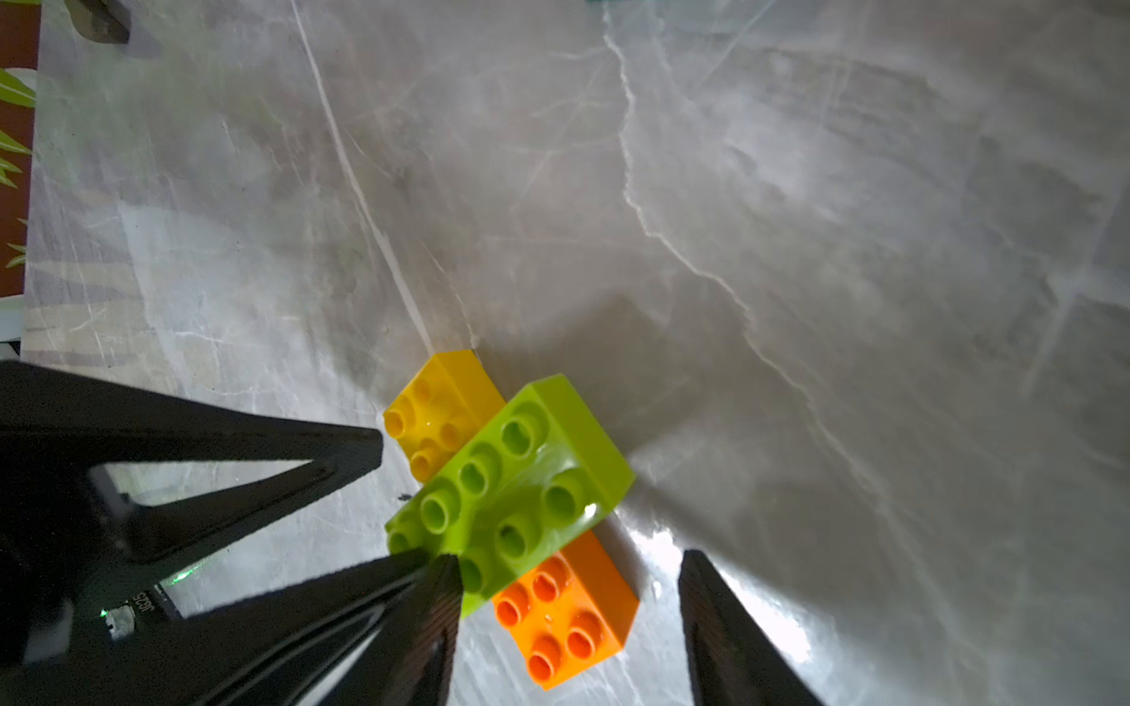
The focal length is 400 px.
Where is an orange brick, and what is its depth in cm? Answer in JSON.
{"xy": [567, 609], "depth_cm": 11.1}
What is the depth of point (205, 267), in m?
0.21
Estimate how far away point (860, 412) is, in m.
0.10
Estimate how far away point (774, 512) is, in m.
0.11
